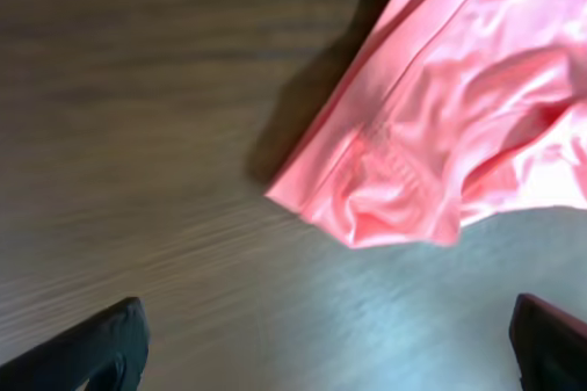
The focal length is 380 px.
Which way must you shift to be aligned with the pink cloth @ x=505, y=108: left or right?
=> I'd say right.
How much reach is still needed along the approach axis to get level with the pink cloth @ x=505, y=108 in cm? A rough figure will do.
=> 14 centimeters in the pointing direction.
